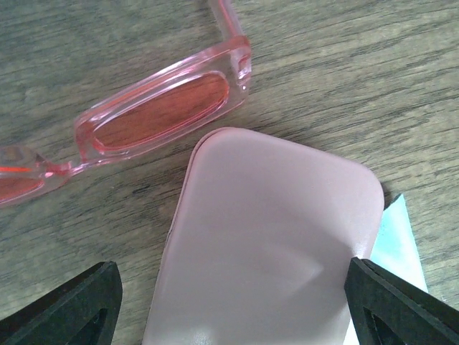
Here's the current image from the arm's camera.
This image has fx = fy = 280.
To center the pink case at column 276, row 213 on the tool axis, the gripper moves one centimetre right and two centimetres up.
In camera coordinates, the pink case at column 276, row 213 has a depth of nine centimetres.
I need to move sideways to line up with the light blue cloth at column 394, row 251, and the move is seven centimetres right.
